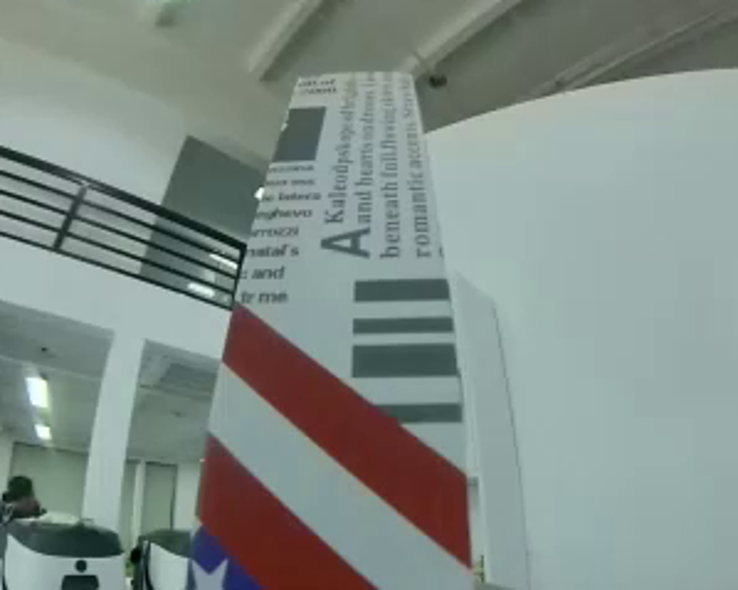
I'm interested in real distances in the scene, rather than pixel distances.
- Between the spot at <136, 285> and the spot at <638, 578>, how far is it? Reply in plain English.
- A straight line from the spot at <638, 578> to the spot at <136, 285> would be 10.7 feet long.
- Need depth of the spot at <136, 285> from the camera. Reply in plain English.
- The spot at <136, 285> sits 8.6 feet from the camera.
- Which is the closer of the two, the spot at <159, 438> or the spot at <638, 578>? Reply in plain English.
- Between the spot at <159, 438> and the spot at <638, 578>, the one more in the foreground is the spot at <638, 578>.
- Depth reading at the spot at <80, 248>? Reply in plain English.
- The spot at <80, 248> appears at a camera distance of 8.8 feet.
